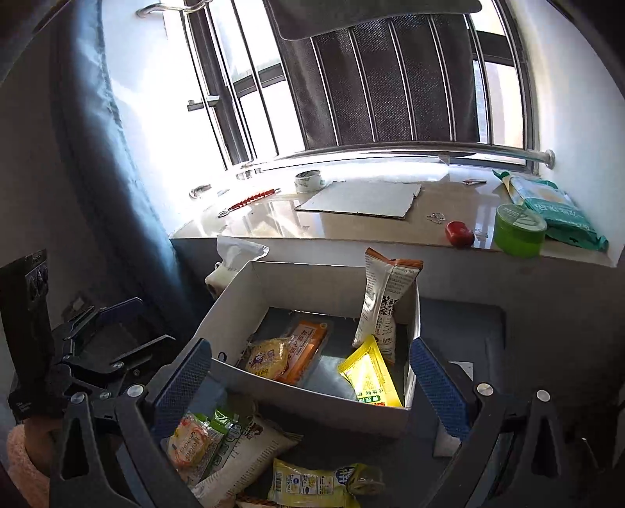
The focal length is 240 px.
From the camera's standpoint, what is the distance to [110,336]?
0.73 metres

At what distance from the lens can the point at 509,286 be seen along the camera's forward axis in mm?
318

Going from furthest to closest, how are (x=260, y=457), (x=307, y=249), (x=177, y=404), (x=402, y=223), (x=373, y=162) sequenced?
(x=373, y=162), (x=307, y=249), (x=402, y=223), (x=260, y=457), (x=177, y=404)

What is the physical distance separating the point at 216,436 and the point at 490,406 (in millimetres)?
330

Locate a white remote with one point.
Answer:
(445,438)

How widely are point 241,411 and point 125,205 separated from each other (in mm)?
568

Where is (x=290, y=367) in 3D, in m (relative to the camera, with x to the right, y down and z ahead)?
(-0.029, 0.154, 0.361)

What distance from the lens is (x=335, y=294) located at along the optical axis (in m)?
0.40

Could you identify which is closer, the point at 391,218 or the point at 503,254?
the point at 503,254

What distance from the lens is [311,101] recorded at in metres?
0.67

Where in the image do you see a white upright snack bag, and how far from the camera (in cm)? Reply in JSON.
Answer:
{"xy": [385, 301], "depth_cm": 30.0}

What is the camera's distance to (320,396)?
0.688 feet

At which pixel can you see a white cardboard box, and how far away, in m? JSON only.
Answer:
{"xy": [324, 406], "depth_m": 0.228}

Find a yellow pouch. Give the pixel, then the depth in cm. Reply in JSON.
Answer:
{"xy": [369, 377], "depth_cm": 29.0}

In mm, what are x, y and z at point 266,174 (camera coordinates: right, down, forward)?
(-185, -428, 1007)

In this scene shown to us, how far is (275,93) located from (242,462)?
39.09 inches

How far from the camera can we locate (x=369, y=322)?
1.046 ft

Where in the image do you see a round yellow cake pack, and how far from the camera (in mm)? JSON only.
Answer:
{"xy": [266, 358], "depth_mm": 364}

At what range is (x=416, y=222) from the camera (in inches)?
16.51

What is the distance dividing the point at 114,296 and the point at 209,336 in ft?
2.77

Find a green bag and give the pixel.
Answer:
(554, 211)

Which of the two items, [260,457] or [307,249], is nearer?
[260,457]

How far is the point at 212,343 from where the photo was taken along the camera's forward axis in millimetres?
339
